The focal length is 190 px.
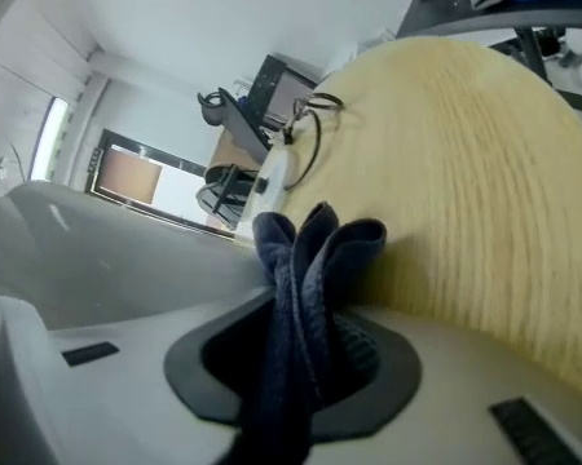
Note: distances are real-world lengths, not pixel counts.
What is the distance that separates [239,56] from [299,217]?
1.394 meters

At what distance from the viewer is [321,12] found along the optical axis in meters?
0.490

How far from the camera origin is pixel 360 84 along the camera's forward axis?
0.152 m

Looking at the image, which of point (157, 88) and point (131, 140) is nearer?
point (157, 88)

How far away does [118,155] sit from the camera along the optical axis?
1885 millimetres

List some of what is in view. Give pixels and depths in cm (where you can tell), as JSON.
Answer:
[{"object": "table", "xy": [501, 176]}, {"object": "folded cloth", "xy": [300, 265], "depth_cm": 10.0}]

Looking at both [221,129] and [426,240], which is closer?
[426,240]

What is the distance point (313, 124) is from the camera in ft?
0.782

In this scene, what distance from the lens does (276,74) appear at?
36.16 inches

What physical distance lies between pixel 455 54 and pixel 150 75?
246.0cm

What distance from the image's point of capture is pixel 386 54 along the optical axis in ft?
0.396

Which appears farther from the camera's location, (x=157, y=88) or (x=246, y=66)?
(x=157, y=88)

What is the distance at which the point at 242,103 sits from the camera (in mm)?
932

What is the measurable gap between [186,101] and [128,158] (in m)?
1.137

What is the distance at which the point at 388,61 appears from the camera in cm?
11.7

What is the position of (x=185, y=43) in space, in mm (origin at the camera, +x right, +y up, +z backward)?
(-773, 1277, -871)

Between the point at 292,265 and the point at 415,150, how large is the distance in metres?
0.091

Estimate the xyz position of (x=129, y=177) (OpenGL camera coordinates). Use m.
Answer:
(-2.070, 0.607, -2.029)
